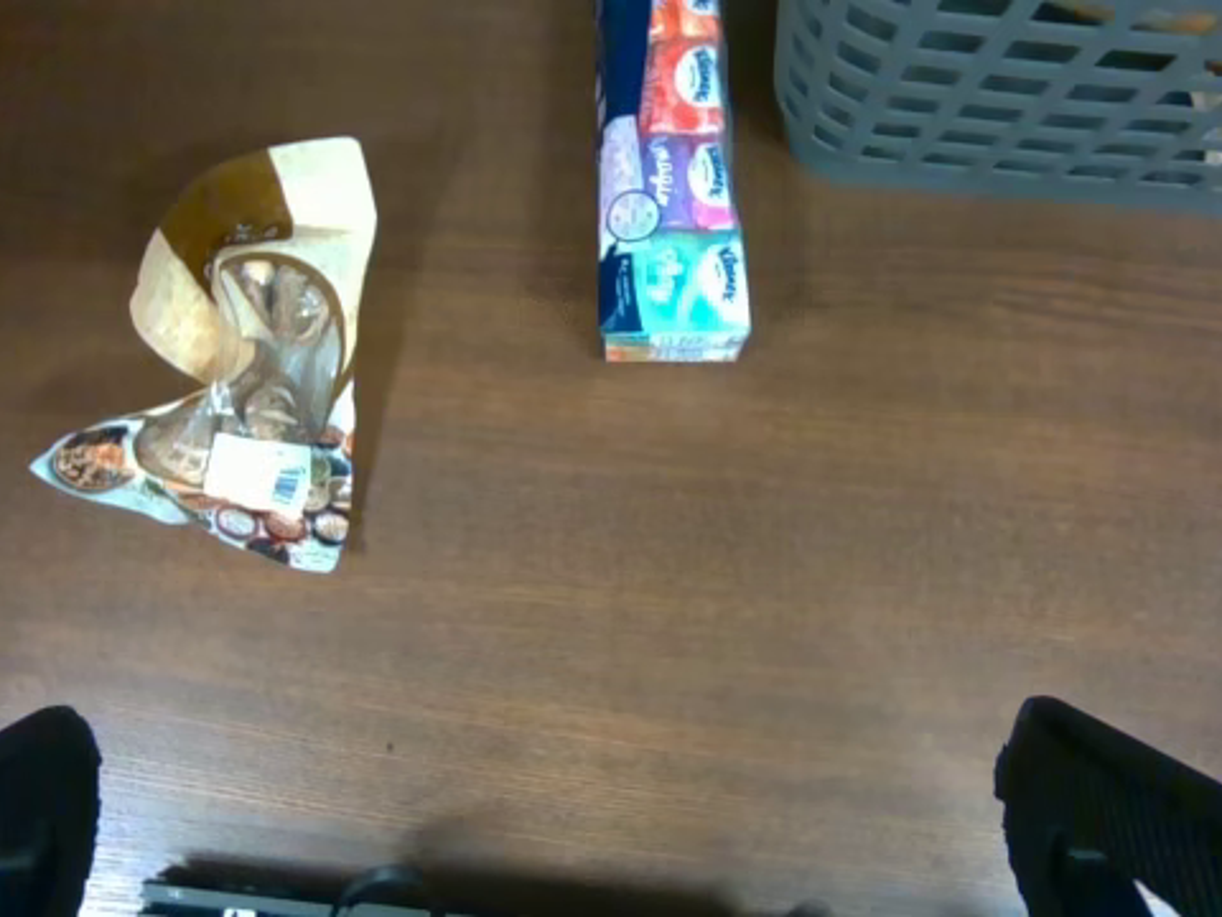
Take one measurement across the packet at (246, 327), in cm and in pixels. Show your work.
Real size ≈ 19.8 cm
Edge pixels: (182, 522), (308, 140)
Size in pixels = √((308 − 182)² + (522 − 140)²) = 402 px
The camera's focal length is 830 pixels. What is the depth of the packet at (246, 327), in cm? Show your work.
Depth = focal length × real size ÷ size in pixels = 830 × 19.8 ÷ 402 = 40.9 cm
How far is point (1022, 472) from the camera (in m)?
0.43
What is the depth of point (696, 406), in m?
0.45
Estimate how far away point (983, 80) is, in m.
0.35
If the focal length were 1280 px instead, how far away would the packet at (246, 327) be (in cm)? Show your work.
Depth = focal length × real size ÷ size in pixels = 1280 × 19.8 ÷ 402 = 63.0 cm
